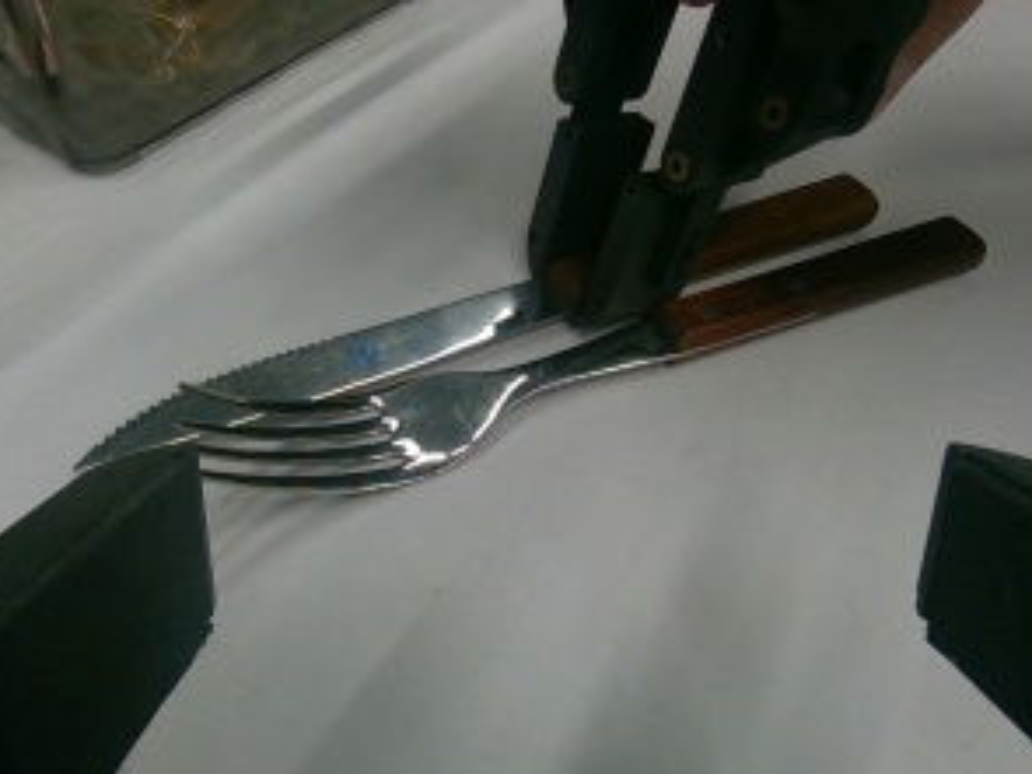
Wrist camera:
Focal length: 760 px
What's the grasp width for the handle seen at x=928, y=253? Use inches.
0.5 in
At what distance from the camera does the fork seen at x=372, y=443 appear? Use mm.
156 mm
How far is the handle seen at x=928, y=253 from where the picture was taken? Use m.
0.194 m
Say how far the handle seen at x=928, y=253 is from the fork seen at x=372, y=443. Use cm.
15.0 cm
